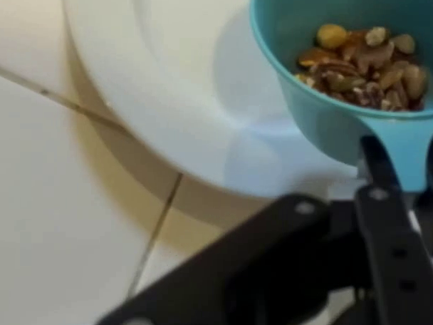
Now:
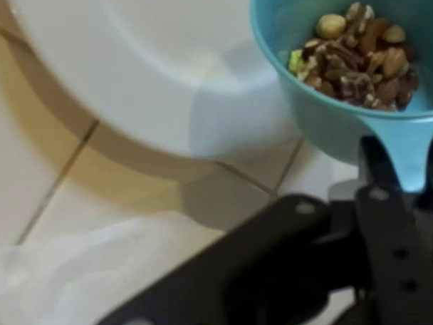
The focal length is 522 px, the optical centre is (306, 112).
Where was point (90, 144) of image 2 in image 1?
[173, 205]
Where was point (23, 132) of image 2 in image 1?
[114, 201]
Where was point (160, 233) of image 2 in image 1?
hidden
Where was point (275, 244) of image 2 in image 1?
on the gripper
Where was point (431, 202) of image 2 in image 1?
on the gripper
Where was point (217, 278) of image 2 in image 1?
on the gripper
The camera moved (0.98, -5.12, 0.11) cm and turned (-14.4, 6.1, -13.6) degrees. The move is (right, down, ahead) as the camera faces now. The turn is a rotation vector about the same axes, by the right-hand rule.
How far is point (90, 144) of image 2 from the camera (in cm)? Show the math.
In image 1: (173, 205)
Lens distortion: small
With the camera's turn undone = (173, 205) rotated by (14.4, -6.1, 13.6) degrees = (110, 33)
Shift in y = 33 - 144 = -111 px
Pixels from centre = 33 - 112 = -79 px
Depth = (focal length · move down - pixels from centre · move ahead) / shift = (522 · (-5.12) - (-79) · 0.11) / (-111) = (-2672.64 - (-8.69)) / (-111) = -2663.95 / (-111) = 24.0 cm
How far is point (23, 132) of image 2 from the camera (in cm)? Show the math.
In image 1: (114, 201)
Lens distortion: small
With the camera's turn undone = (114, 201) rotated by (14.4, -6.1, 13.6) degrees = (48, 14)
Shift in y = 14 - 132 = -118 px
Pixels from centre = 14 - 112 = -98 px
Depth = (focal length · move down - pixels from centre · move ahead) / shift = (522 · (-5.12) - (-98) · 0.11) / (-118) = (-2672.64 - (-10.78)) / (-118) = -2661.86 / (-118) = 22.6 cm
